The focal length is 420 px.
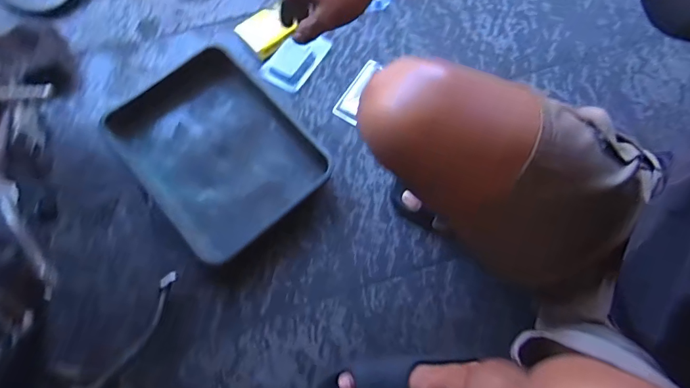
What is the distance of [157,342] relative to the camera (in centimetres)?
68.6

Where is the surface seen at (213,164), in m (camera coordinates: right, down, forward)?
(-0.234, -0.052, 0.753)

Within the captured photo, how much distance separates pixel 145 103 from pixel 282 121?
0.897 ft

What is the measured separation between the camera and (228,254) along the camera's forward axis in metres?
0.67

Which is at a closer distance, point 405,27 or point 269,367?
point 269,367

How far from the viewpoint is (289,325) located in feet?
2.22

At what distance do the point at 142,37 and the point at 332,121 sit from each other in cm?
41.5

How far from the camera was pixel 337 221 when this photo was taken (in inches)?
28.59

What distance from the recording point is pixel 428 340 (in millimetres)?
659

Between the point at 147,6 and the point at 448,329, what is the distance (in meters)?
0.84

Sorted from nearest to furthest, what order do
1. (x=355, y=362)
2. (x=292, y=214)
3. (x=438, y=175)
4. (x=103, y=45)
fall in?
1. (x=438, y=175)
2. (x=355, y=362)
3. (x=292, y=214)
4. (x=103, y=45)

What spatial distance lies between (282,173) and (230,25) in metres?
0.34

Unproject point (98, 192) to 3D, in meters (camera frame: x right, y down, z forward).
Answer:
(-0.447, -0.003, 0.767)

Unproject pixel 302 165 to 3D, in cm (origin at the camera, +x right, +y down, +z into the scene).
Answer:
(-7.4, -5.0, 73.5)

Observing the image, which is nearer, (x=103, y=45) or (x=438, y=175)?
(x=438, y=175)

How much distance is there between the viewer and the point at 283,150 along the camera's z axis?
2.485 feet

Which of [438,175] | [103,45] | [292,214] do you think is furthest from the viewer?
[103,45]

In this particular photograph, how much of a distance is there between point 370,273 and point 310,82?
1.253 feet

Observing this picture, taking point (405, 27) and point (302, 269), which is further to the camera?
point (405, 27)

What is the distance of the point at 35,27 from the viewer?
788 millimetres

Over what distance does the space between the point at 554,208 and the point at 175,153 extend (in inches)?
24.44

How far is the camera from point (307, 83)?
0.82 m

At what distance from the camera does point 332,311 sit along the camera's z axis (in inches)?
26.81
